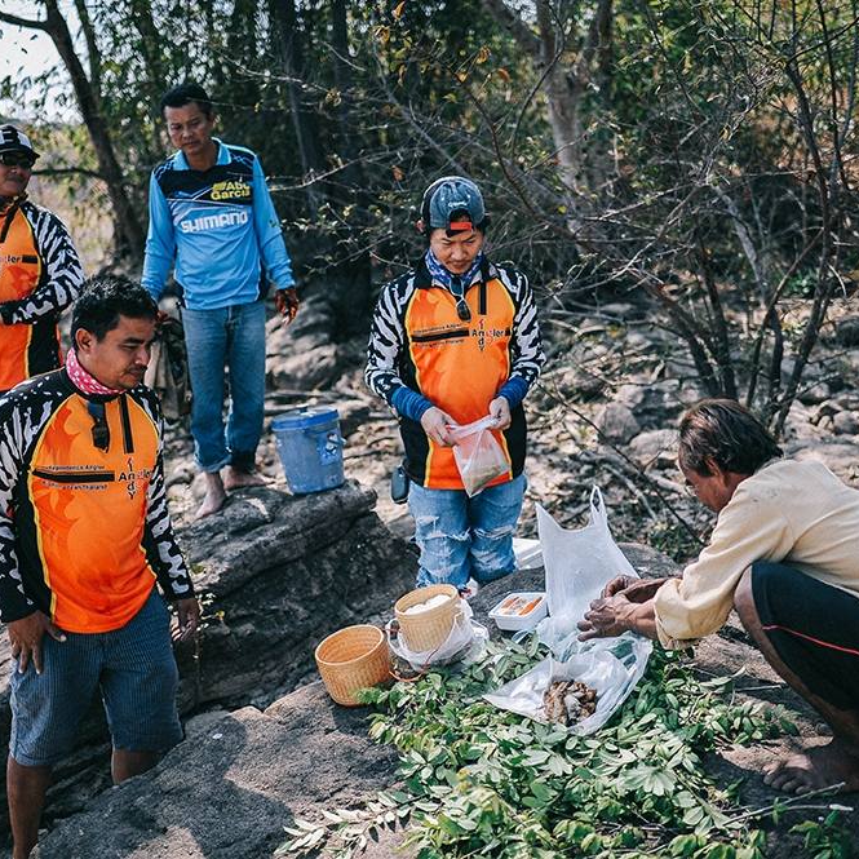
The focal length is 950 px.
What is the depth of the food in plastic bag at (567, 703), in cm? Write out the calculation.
Opposite edges: (543, 700), (598, 700)
Physical size ≈ 17.3 cm
Size in the image = 598 - 543 = 55 px
Distance from the camera = focal length × physical size / size in the image = 950 × 17.3 / 55 = 298.8 cm
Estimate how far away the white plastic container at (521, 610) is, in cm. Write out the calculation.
Opposite edges: (489, 612), (547, 612)
Physical size ≈ 21.9 cm
Size in the image = 547 - 489 = 58 px
Distance from the camera = focal length × physical size / size in the image = 950 × 21.9 / 58 = 358.7 cm
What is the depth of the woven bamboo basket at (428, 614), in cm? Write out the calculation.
Opposite edges: (428, 586), (428, 651)
Physical size ≈ 23.0 cm
Size in the image = 651 - 586 = 65 px
Distance from the camera = focal length × physical size / size in the image = 950 × 23.0 / 65 = 336.2 cm
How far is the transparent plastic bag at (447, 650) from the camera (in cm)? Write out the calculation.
Opposite edges: (393, 658), (484, 625)
Physical size ≈ 34.8 cm
Size in the image = √((484 - 393)² + (658 - 625)²) = 97 px
Distance from the camera = focal length × physical size / size in the image = 950 × 34.8 / 97 = 340.8 cm
